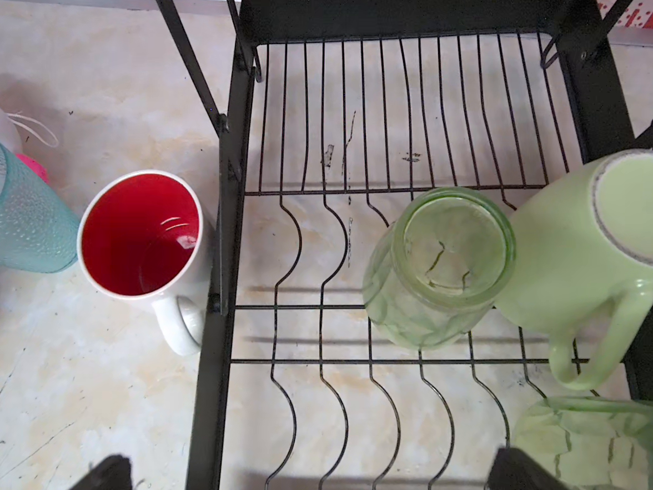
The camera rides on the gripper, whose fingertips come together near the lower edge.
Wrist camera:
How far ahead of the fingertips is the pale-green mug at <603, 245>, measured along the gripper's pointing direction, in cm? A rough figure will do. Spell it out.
Ten centimetres
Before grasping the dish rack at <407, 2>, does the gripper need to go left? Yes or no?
No
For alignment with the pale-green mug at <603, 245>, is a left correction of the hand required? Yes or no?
No
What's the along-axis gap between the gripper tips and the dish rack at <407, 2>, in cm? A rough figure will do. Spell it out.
Thirty-two centimetres
